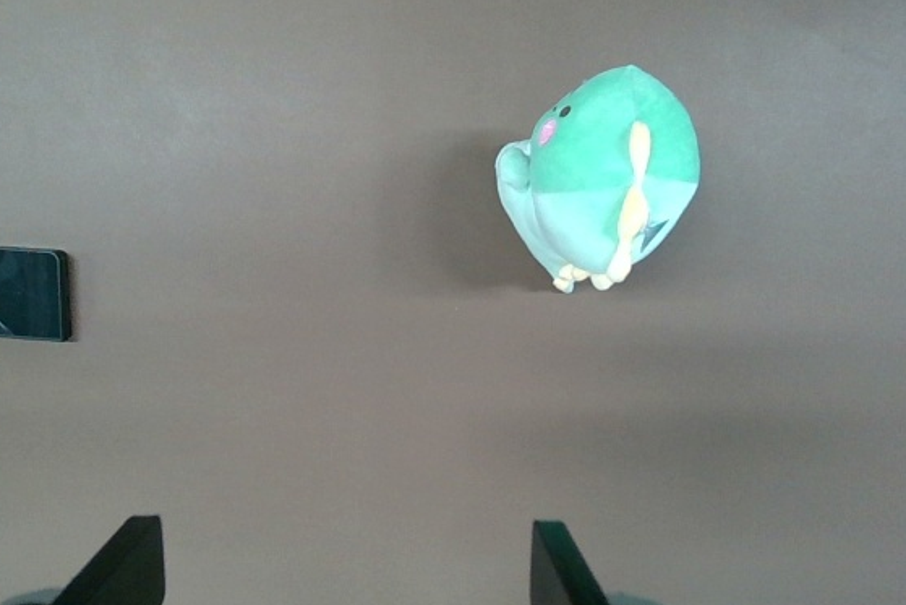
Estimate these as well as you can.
Prompt: If I wanted my jaws lined up with the plush at pixel (x=605, y=175), how far would I slide sideways? Answer in mm.
Response: right 137 millimetres

Prompt: With 460 millimetres more along my pointing direction, would I still be short of the plush at pixel (x=605, y=175)?
Response: no

Prompt: In the wrist cam, what up/down offset separates the end effector's pointing axis from the plush at pixel (x=605, y=175)? Answer in mm.
Response: up 113 millimetres

